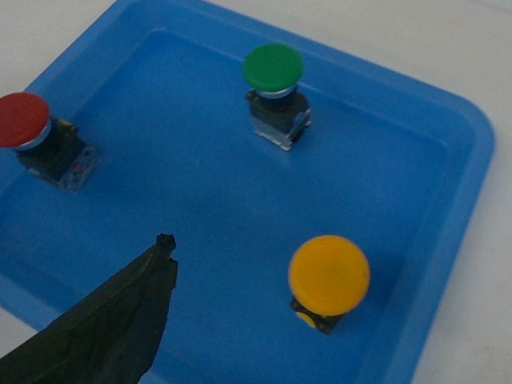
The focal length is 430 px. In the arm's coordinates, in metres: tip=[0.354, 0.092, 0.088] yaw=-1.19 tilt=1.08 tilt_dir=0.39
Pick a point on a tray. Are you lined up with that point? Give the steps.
Tray: at (176, 204)
Going straight down, the gripper lands at: (330, 363)
Offset right in the picture ≈ -0.113 m
Offset up in the picture ≈ 0.106 m
Picture right, in the arm's axes = (cos(yaw), sin(yaw)) = (cos(-1.19), sin(-1.19)) = (0.372, -0.928)
Picture up, in the arm's axes = (-sin(yaw), cos(yaw)) = (0.928, 0.372)
Move = offset right × picture right + offset up × picture up = -0.113 × (0.372, -0.928) + 0.106 × (0.928, 0.372) = (0.056, 0.144) m
Goal = tip + move = (0.354, 0.092) + (0.056, 0.144) = (0.410, 0.236) m
Length of the move = √(0.056² + 0.144²) = 0.155 m
Lined up (within 0.02 m)? 0.155 ≥ 0.02, so no
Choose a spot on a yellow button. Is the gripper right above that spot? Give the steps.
Yellow button: at (328, 275)
Going straight down, the gripper lands at: (330, 363)
Offset right in the picture ≈ -0.002 m
Offset up in the picture ≈ 0.032 m
Picture right, in the arm's axes = (cos(yaw), sin(yaw)) = (cos(-1.19), sin(-1.19)) = (0.372, -0.928)
Picture up, in the arm's axes = (-sin(yaw), cos(yaw)) = (0.928, 0.372)
Move = offset right × picture right + offset up × picture up = -0.002 × (0.372, -0.928) + 0.032 × (0.928, 0.372) = (0.029, 0.014) m
Goal = tip + move = (0.354, 0.092) + (0.029, 0.014) = (0.383, 0.106) m
Length of the move = √(0.029² + 0.014²) = 0.032 m
Lined up (within 0.02 m)? 0.032 ≥ 0.02, so no
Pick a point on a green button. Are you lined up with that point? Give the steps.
Green button: at (273, 70)
Going straight down, the gripper lands at: (330, 363)
Offset right in the picture ≈ -0.038 m
Offset up in the picture ≈ 0.166 m
Picture right, in the arm's axes = (cos(yaw), sin(yaw)) = (cos(-1.19), sin(-1.19)) = (0.372, -0.928)
Picture up, in the arm's axes = (-sin(yaw), cos(yaw)) = (0.928, 0.372)
Move = offset right × picture right + offset up × picture up = -0.038 × (0.372, -0.928) + 0.166 × (0.928, 0.372) = (0.140, 0.097) m
Goal = tip + move = (0.354, 0.092) + (0.140, 0.097) = (0.494, 0.189) m
Length of the move = √(0.140² + 0.097²) = 0.170 m
Lined up (within 0.02 m)? 0.170 ≥ 0.02, so no
